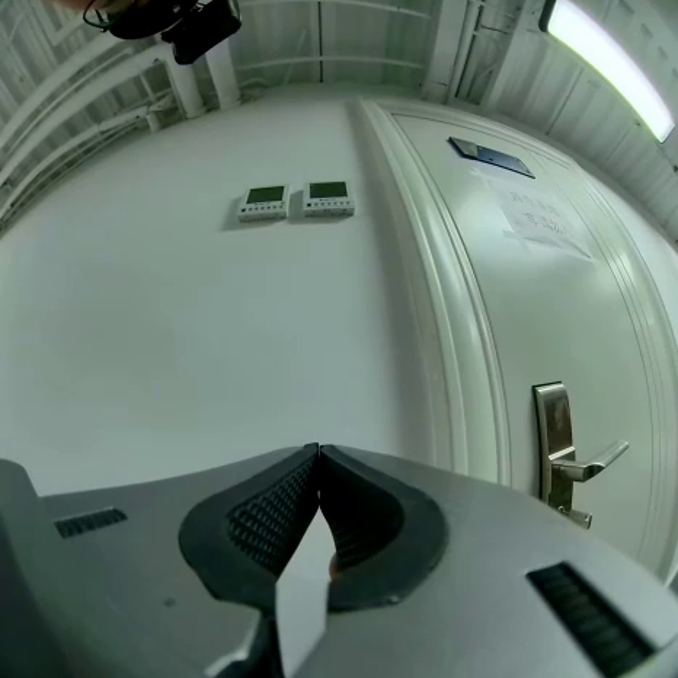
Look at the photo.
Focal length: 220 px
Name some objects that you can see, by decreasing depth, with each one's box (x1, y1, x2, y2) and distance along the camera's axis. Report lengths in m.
1. white wall thermostat: [237, 185, 290, 223]; 0.350 m
2. white wall thermostat: [303, 182, 355, 217]; 0.350 m

